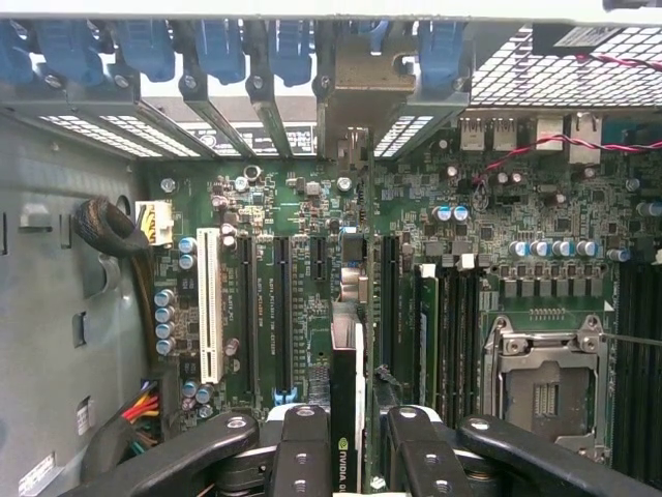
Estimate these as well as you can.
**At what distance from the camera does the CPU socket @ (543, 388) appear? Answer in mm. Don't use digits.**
Two hundred forty-two millimetres.

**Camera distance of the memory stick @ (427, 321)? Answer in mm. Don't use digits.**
Two hundred twenty-one millimetres.

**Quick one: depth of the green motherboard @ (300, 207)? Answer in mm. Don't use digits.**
Two hundred thirty-four millimetres.

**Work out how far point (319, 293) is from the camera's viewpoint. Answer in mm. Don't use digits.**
Two hundred thirty-seven millimetres.

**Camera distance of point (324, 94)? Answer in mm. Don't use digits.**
One hundred twenty-five millimetres.

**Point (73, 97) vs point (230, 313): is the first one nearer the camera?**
Yes.

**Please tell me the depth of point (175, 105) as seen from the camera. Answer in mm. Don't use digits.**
One hundred thirty-two millimetres.

